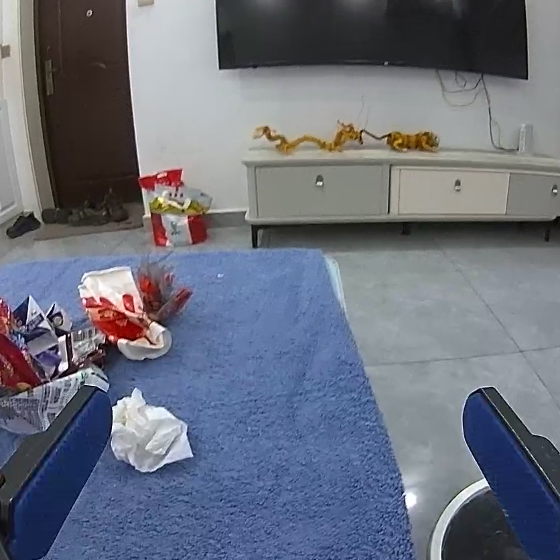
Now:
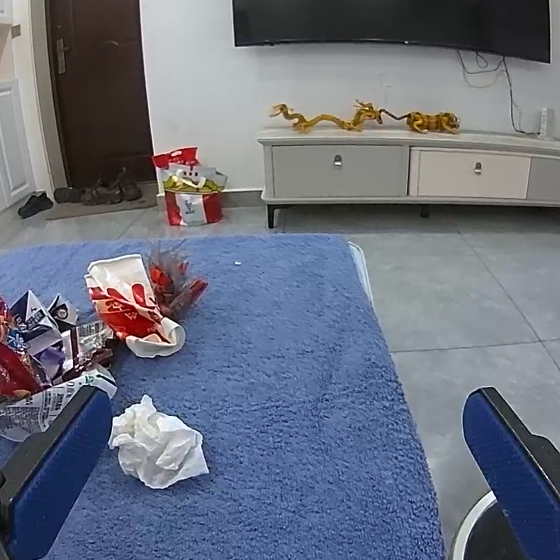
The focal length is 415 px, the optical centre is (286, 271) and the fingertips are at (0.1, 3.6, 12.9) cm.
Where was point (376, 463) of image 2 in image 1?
[345, 447]
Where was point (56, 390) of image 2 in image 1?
[55, 384]
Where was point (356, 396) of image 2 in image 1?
[327, 390]
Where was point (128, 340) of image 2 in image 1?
[119, 343]
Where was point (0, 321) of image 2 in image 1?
[3, 322]
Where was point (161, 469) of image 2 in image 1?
[149, 454]
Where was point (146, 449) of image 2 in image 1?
[136, 435]
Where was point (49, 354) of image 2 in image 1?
[46, 356]
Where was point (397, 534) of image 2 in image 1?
[364, 508]
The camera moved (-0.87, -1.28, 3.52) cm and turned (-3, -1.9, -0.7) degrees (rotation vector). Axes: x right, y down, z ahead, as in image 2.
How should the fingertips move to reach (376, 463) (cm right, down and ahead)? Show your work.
In image 1: (345, 447)
Lens distortion: too large to triangulate
Depth ≈ 24.3 cm
Right of the camera ≈ 5.8 cm
Down from the camera ≈ 12.4 cm
From the fingertips = (right, down, depth) − fingertips = (5.8, 12.4, 24.3) − (0.1, 3.6, 12.9) = (5.7, 8.8, 11.4) cm
If I closed now, would that point be between the fingertips? no
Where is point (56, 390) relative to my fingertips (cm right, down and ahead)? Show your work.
In image 1: (55, 384)
Lens distortion: noticeable, but triangulation still works here
Without the rotation = (55, 384) rotated by (3, 1.9, 0.7) degrees = (74, 357)
Parallax in y = 357 − 390 = -33 px
Pixels from centre = 357 − 271 = 86 px
Depth = (focal length × move down − pixels from centre × move ahead) ÷ parallax = (415 × (-1.28) − 86 × 3.52) ÷ (-33) = (-531.2 − 302.72) ÷ (-33) = -833.92 ÷ (-33) = 25.3 cm
Right of the camera ≈ -16.3 cm
Down from the camera ≈ 8.4 cm
From the fingertips = (right, down, depth) − fingertips = (-16.3, 8.4, 25.3) − (0.1, 3.6, 12.9) = (-16.4, 4.8, 12.4) cm
If I closed now, would that point be between the fingertips? no
